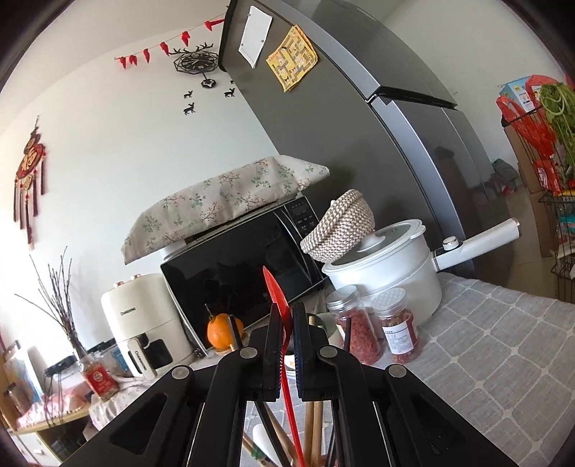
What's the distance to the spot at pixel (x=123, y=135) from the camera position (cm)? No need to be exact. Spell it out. seventy-five centimetres
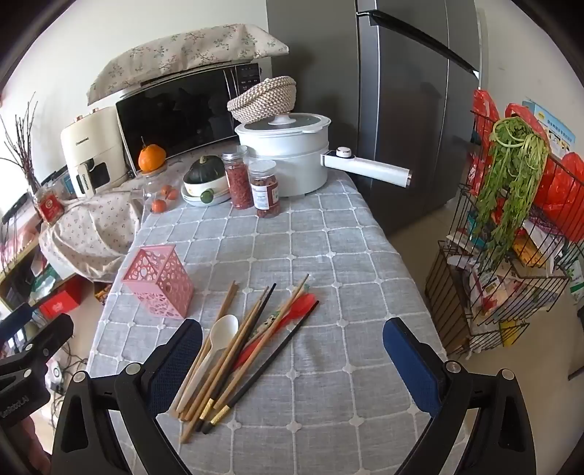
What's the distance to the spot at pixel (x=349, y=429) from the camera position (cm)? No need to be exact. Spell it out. nineteen centimetres
